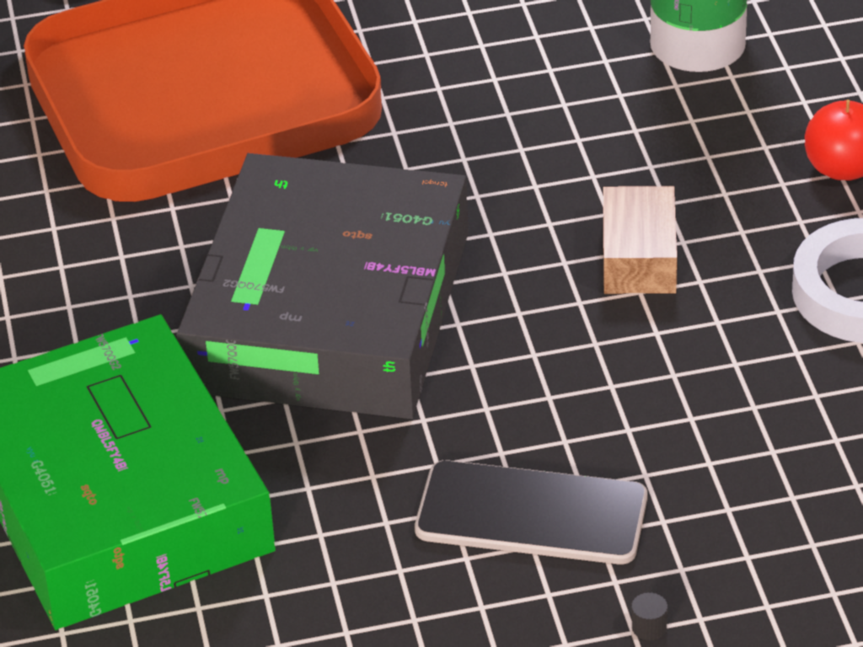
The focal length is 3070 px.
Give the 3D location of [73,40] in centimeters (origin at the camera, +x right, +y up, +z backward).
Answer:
(-29.0, 23.0, -248.9)

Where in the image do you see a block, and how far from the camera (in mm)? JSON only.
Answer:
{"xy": [640, 240], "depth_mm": 2234}

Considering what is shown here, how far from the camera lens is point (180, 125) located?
7.884ft

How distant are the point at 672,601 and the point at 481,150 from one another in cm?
48.8

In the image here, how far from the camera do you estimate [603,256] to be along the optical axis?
7.406 feet

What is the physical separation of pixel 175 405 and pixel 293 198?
227 mm

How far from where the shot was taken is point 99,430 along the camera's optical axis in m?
2.076

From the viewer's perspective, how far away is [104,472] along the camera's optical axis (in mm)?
2047

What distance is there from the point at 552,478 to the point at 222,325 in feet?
0.843

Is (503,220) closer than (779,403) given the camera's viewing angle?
No

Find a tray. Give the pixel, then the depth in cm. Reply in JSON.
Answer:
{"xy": [197, 88], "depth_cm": 243.7}

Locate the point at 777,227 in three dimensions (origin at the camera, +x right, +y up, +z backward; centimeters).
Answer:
(25.8, 7.2, -229.2)

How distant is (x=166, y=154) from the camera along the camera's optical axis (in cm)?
237.7

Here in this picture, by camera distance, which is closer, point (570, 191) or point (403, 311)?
point (403, 311)

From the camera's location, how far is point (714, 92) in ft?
7.917

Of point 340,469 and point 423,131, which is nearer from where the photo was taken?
point 340,469

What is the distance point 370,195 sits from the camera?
2.246 meters

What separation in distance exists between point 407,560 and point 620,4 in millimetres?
635

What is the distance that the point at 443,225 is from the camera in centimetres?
221.9
